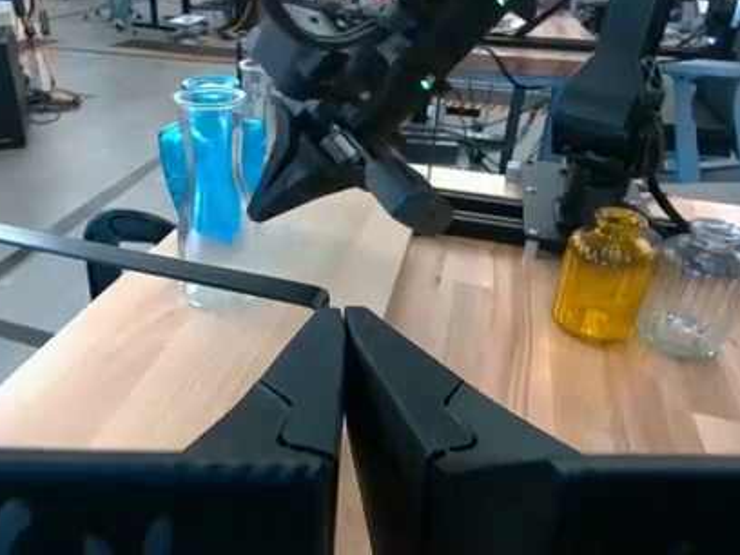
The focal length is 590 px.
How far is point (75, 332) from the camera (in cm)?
38.6
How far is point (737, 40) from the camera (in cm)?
144.0
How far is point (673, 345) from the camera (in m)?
0.44
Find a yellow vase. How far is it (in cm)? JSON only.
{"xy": [603, 285], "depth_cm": 43.7}
